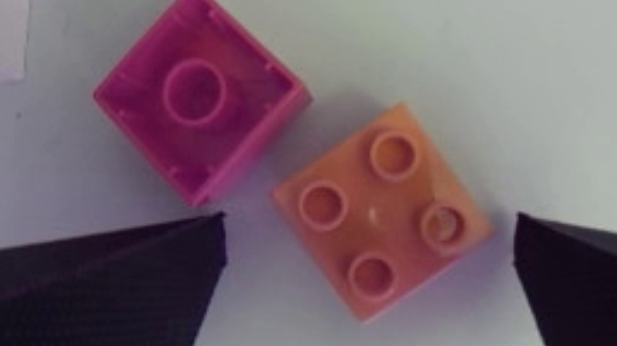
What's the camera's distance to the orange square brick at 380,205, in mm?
Approx. 101 millimeters
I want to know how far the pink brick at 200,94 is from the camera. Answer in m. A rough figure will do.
Approx. 0.11 meters
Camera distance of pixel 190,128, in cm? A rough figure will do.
Approx. 11 centimeters
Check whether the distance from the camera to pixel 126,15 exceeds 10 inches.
No
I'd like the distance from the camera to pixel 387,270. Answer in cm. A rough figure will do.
Approx. 10 centimeters
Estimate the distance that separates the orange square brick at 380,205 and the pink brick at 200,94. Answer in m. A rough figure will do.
Approx. 0.04 meters
